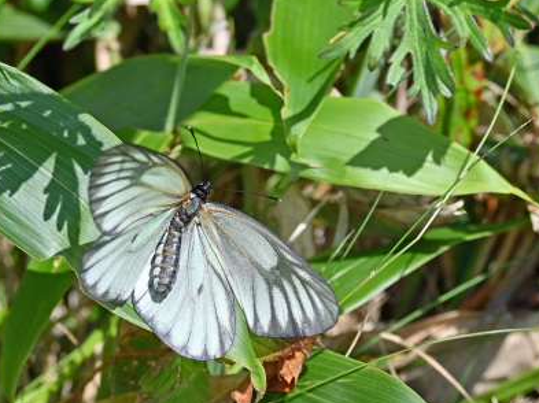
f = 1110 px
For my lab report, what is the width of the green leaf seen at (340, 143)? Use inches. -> 0.8
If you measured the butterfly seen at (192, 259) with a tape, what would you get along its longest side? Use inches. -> 2.1
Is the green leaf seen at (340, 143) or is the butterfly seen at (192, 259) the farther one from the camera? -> green leaf
